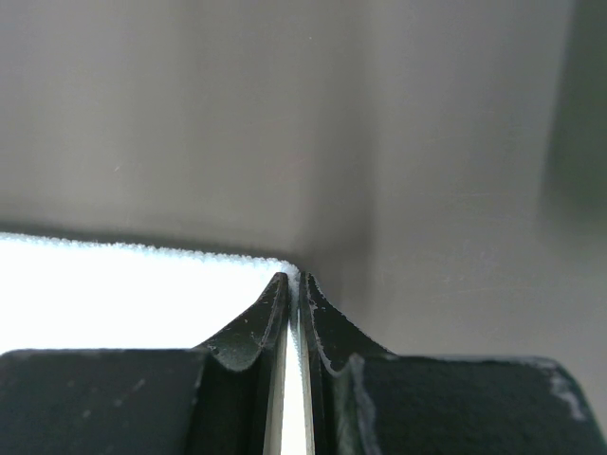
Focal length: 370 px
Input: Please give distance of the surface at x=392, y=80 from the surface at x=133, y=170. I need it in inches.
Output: 4.4 in.
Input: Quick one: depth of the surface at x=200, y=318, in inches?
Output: 6.6 in.
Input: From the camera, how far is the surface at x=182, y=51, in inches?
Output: 5.6 in.
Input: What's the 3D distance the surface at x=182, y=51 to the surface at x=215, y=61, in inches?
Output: 0.6 in.
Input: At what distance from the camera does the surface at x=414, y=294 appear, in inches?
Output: 5.9 in.
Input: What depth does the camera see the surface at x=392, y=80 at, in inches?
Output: 5.2 in.
